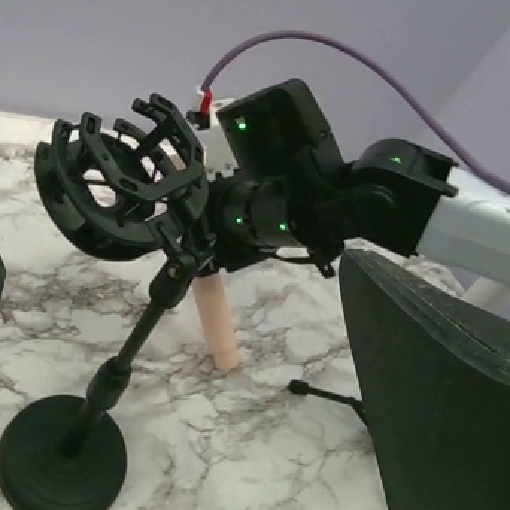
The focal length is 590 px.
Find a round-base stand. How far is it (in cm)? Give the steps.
Location: (54, 489)
Edges: (6, 429), (115, 496)
Apparent size = √((115 - 6)² + (496 - 429)²) = 128 px
Real size ≈ 10.7 cm
Depth = focal length × real size / apparent size = 590 × 10.7 / 128 = 49.3 cm
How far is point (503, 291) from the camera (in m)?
0.577
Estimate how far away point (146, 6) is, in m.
0.770
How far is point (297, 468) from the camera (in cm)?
58.3
